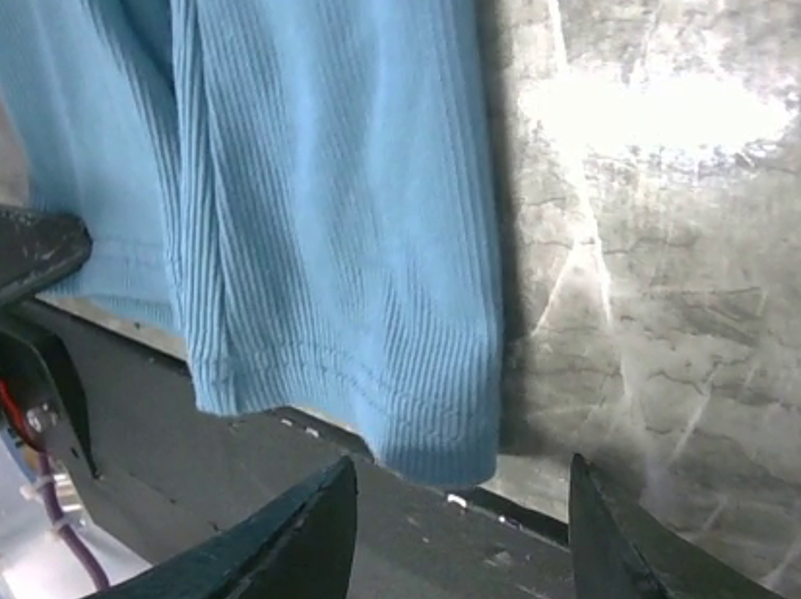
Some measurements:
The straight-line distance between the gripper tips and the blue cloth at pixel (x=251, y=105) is eighty-five millimetres.
